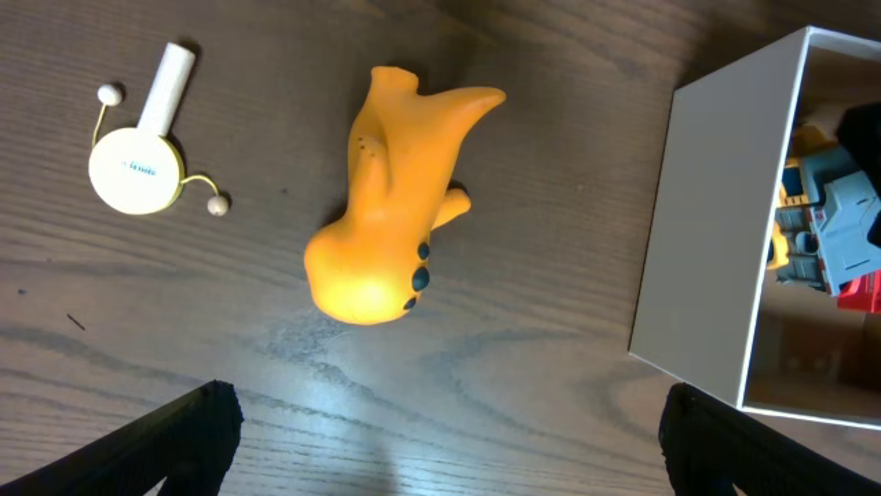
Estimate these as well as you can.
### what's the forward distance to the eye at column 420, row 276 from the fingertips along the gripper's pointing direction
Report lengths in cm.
About 13.4 cm.

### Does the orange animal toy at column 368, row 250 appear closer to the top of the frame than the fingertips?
Yes.

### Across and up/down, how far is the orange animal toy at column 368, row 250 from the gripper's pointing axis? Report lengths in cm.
Left 3.8 cm, down 2.8 cm.

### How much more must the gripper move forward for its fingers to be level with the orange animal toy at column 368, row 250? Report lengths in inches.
About 5.2 in.

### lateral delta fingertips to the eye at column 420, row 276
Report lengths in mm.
Left 12 mm.

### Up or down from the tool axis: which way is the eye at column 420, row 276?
Down.

